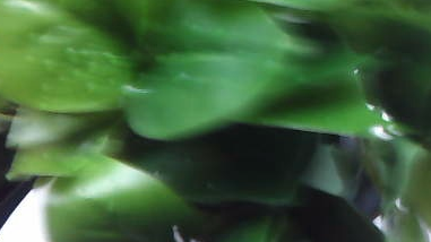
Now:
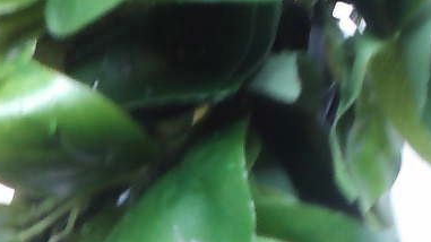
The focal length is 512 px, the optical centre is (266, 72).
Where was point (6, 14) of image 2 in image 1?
[90, 112]
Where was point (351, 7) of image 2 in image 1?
[387, 111]
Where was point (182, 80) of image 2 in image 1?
[247, 176]
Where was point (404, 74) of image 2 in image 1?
out of view
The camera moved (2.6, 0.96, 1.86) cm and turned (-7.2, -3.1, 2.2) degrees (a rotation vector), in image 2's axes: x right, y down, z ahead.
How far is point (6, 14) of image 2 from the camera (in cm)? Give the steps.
In image 1: (90, 112)
Lens distortion: small
Corrected for the turn = (90, 112) rotated by (7.2, 3.1, -2.2) degrees = (121, 54)
Shift in x = 121 − 6 = 115 px
Pixels from centre = 121 − 266 = -145 px
Depth = (focal length × move right − pixels from centre × move ahead) ÷ shift = (512 × 2.6 − (-145) × 1.86) ÷ 115 = (1331.2 − (-269.7)) ÷ 115 = 1600.9 ÷ 115 = 13.9 cm
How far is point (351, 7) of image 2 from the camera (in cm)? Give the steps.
In image 1: (387, 111)
Lens distortion: small
Corrected for the turn = (387, 111) rotated by (7.2, 3.1, -2.2) degrees = (417, 41)
Shift in x = 417 − 351 = 66 px
Pixels from centre = 417 − 266 = 151 px
Depth = (focal length × move right − pixels from centre × move ahead) ÷ shift = (512 × 2.6 − 151 × 1.86) ÷ 66 = (1331.2 − 280.86) ÷ 66 = 1050.34 ÷ 66 = 15.9 cm
